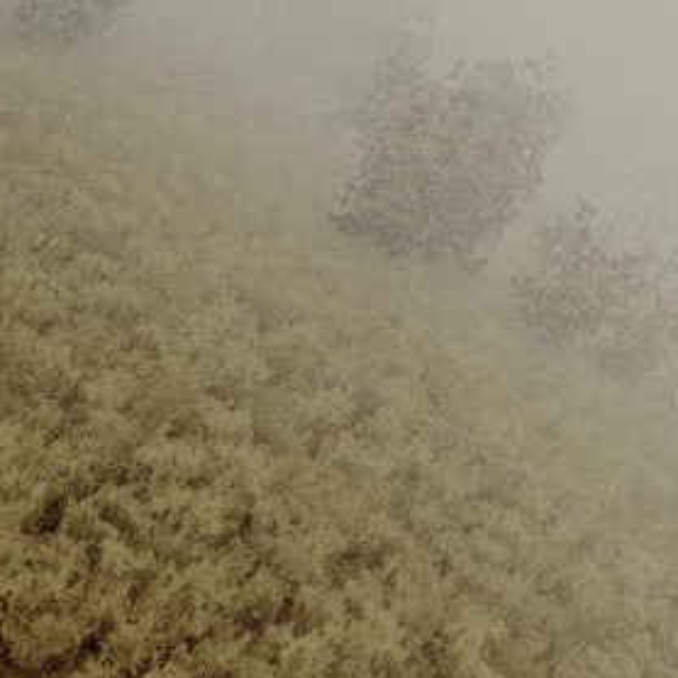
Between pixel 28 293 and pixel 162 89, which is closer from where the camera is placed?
pixel 28 293

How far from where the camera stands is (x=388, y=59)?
24468 millimetres

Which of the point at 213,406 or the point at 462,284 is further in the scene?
the point at 462,284

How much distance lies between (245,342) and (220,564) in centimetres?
487

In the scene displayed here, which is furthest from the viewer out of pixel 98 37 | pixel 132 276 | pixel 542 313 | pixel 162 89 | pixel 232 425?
pixel 98 37

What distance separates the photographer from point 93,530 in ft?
24.6

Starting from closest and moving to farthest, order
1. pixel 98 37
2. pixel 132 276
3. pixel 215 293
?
pixel 132 276 → pixel 215 293 → pixel 98 37

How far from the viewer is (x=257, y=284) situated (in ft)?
44.0

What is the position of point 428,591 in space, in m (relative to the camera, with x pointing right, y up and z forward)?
(1.02, -2.56, 8.80)

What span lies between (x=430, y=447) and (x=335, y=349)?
311 centimetres

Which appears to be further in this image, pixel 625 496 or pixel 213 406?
pixel 625 496

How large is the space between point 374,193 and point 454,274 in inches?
159

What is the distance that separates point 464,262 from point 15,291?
1384cm

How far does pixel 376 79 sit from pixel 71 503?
1996 centimetres

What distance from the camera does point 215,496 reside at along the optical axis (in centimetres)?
810

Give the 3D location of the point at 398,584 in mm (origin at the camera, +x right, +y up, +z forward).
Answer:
(675, -2333, 8311)

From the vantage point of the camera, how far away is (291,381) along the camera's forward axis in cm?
1142

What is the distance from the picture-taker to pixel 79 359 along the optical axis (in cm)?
925

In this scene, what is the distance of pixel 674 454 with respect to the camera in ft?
58.4

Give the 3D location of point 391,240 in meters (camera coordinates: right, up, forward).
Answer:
(1.43, 2.62, 20.01)

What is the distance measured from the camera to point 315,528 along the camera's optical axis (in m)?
8.63

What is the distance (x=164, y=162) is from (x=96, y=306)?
737 centimetres
